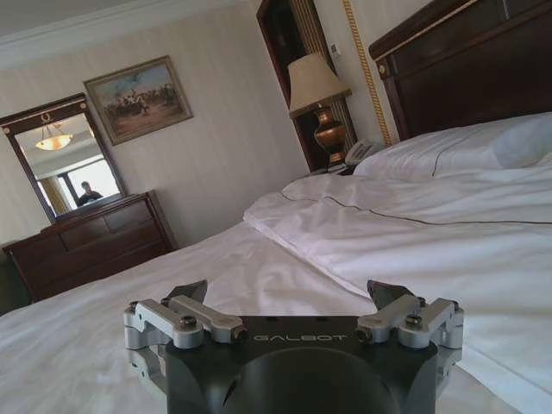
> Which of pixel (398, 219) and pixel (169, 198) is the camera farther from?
pixel (169, 198)
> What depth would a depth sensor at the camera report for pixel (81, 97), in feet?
9.7 ft
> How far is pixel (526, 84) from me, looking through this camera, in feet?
3.7 ft
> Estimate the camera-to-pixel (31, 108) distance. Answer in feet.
9.5 ft
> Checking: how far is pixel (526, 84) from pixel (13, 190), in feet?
11.8 ft
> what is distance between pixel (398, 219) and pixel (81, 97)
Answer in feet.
10.4 ft
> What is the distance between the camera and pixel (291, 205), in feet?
3.9 ft
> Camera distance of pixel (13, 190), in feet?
9.6 ft
